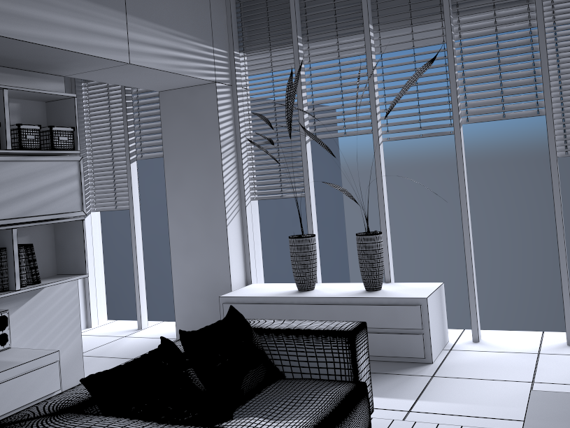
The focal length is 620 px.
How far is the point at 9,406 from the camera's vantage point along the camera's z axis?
334cm

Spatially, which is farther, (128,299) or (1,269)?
(128,299)

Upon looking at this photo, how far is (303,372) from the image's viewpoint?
325cm

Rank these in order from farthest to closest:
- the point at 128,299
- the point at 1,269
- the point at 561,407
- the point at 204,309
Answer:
the point at 128,299 → the point at 204,309 → the point at 1,269 → the point at 561,407

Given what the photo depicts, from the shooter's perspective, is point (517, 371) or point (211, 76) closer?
point (517, 371)

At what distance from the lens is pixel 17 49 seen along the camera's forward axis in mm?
3590

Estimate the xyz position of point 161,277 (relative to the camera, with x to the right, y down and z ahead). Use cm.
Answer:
(-242, 123, 1233)

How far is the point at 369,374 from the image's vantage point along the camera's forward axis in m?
3.31

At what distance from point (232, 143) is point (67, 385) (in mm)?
2320

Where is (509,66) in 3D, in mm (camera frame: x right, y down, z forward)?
(1707, -1122, 4577)

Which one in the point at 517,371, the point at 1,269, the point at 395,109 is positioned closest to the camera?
the point at 1,269

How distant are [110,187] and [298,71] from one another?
2.65m

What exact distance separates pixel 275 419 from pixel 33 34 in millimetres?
2482

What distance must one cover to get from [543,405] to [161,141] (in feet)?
14.8

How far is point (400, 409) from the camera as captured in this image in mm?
3539

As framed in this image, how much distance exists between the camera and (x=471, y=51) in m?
4.66

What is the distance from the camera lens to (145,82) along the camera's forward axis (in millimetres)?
4974

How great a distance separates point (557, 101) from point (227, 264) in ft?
9.57

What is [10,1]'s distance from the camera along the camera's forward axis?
11.0 feet

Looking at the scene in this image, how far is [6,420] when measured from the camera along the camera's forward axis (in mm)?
2284

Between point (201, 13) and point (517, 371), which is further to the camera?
point (201, 13)

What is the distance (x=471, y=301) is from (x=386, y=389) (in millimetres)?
1227

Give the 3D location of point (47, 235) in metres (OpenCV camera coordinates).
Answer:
(-1.64, 0.14, 4.31)
